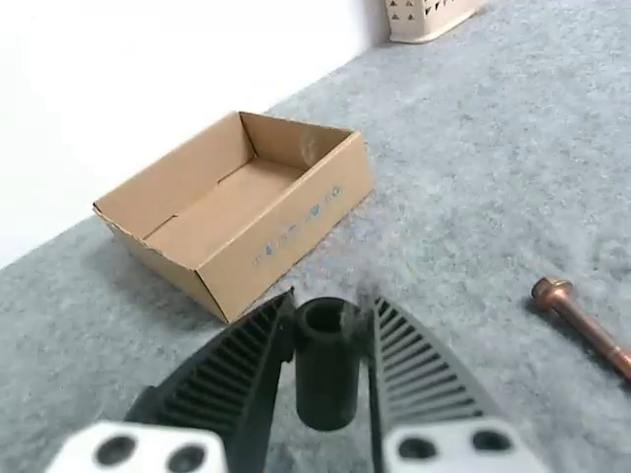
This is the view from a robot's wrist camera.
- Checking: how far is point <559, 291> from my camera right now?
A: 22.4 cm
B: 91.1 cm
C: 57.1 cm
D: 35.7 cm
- A
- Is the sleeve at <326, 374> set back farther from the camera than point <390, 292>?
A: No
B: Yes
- A
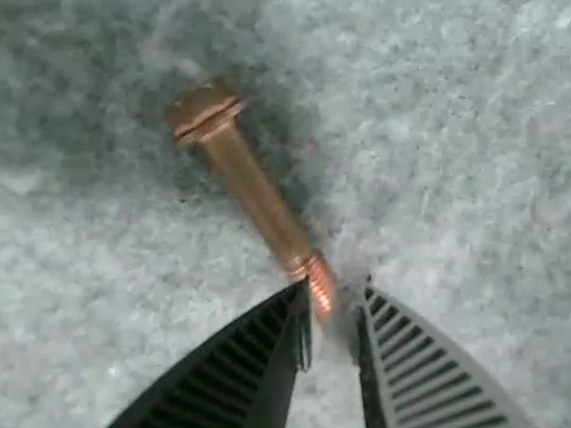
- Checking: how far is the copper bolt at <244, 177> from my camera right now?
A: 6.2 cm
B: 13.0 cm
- B
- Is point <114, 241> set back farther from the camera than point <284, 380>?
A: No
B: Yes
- B
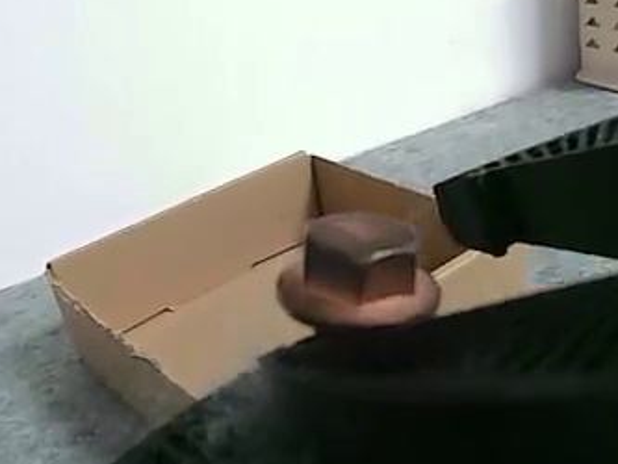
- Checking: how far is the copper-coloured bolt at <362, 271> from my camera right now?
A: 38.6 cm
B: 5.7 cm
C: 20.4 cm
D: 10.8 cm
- D
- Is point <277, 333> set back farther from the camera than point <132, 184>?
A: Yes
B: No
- B
